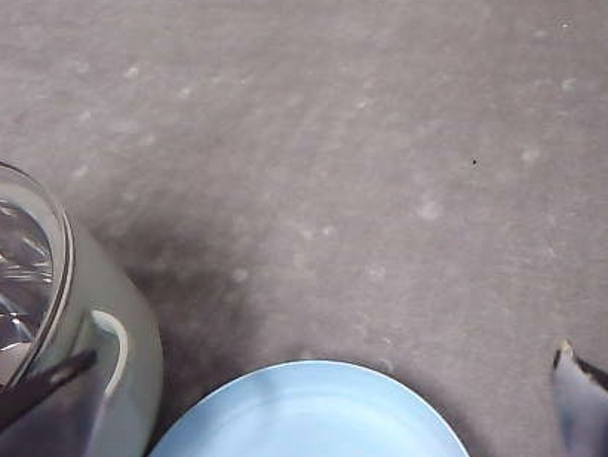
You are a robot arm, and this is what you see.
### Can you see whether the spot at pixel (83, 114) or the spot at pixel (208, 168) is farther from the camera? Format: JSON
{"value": "spot at pixel (83, 114)"}

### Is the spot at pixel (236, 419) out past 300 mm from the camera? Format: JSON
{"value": true}

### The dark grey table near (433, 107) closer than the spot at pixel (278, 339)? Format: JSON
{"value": false}

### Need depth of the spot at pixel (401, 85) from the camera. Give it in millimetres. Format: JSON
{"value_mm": 579}

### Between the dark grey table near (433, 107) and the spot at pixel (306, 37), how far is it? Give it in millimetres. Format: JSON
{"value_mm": 174}

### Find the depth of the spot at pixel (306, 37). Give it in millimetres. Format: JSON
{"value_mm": 660}

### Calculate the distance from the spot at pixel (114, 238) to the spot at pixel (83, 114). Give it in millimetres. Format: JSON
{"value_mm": 181}

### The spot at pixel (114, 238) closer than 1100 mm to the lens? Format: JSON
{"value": true}

